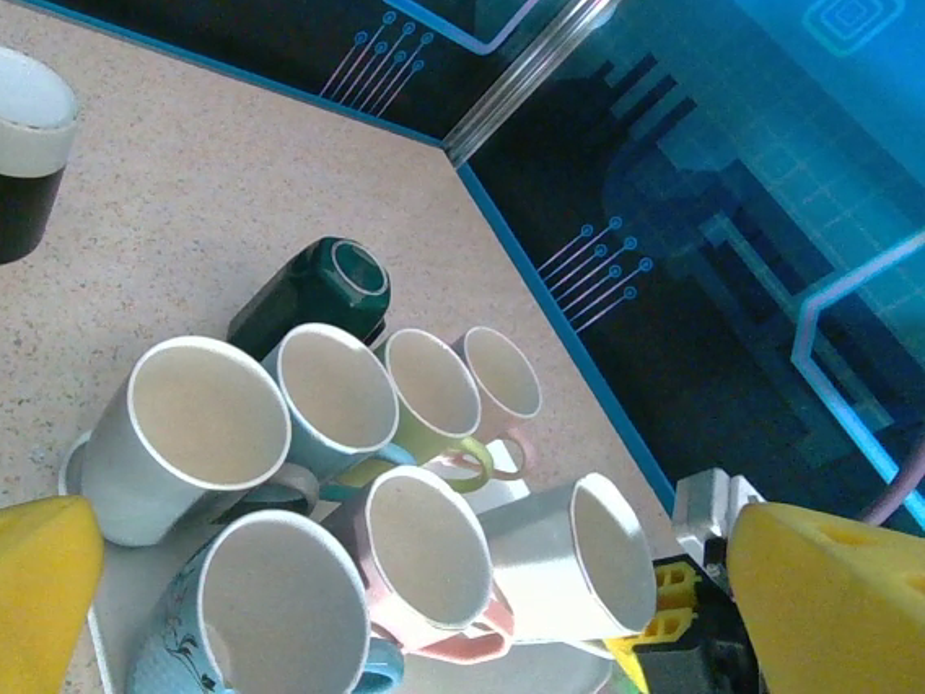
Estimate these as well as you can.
For someone looking through this camera's viewfinder, is the pale blue mug seen at (264, 613) on their left or right?
left
If the pale blue mug seen at (264, 613) were knocked directly away from the pink mug seen at (412, 538), would it slide toward the right or left edge of the picture?
left
